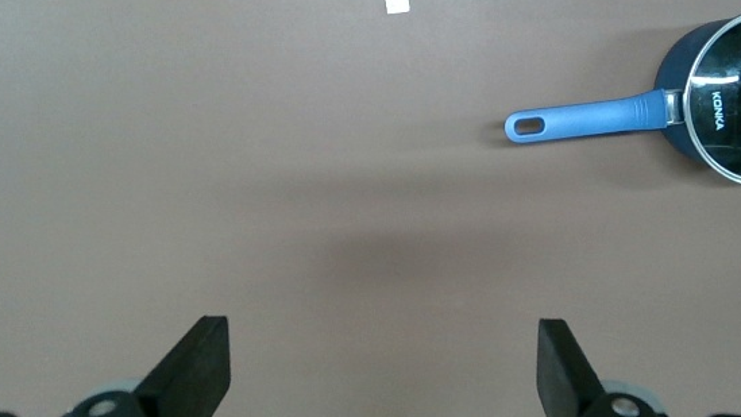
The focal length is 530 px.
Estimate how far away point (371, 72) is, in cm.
57.1
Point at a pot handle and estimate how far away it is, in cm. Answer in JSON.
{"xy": [644, 111], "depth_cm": 49.1}
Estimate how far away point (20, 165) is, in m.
0.58
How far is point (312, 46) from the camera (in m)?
0.57
